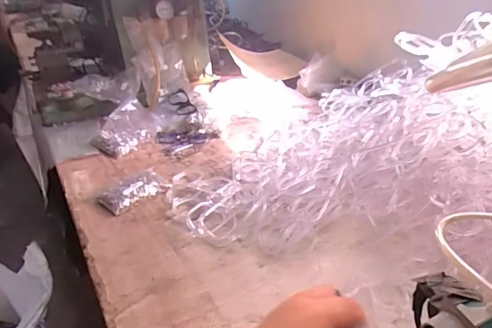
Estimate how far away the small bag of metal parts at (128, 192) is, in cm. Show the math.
Opposite edges: (102, 206), (162, 177)
Actual size: about 12.5 cm
Size in the image = sqrt((162 - 102)^2 + (206 - 177)^2) = 67 px
Focal length: about 430 px
Distance from the camera = focal length * actual size / size in the image = 430 * 12.5 / 67 = 80.2 cm
